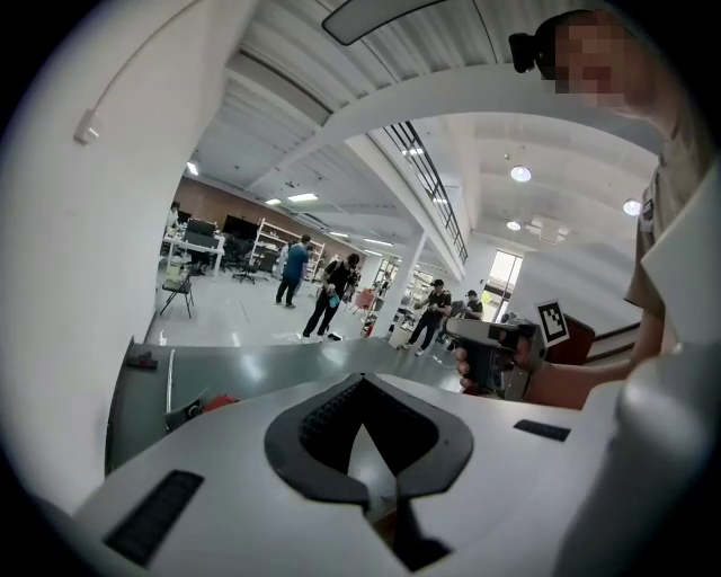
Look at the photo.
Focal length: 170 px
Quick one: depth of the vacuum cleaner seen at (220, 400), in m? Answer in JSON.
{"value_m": 0.584}

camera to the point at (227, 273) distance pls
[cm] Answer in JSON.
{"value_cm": 444.3}

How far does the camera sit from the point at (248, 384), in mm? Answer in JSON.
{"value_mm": 1165}

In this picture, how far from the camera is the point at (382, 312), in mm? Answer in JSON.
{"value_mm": 3565}

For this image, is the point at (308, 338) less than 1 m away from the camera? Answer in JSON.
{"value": false}

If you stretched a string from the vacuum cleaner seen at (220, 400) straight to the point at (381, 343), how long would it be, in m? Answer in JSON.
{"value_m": 2.946}

